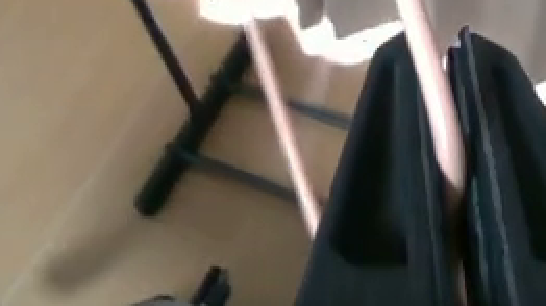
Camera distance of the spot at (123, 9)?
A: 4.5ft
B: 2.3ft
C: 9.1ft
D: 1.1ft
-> A
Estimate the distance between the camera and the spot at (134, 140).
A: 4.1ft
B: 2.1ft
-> A
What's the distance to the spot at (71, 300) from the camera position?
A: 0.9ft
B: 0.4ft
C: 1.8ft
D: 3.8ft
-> D
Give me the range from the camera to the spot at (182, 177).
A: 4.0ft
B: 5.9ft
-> A
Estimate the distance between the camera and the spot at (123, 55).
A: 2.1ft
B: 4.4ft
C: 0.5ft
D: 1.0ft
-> B
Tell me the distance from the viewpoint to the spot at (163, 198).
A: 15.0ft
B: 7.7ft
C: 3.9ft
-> C
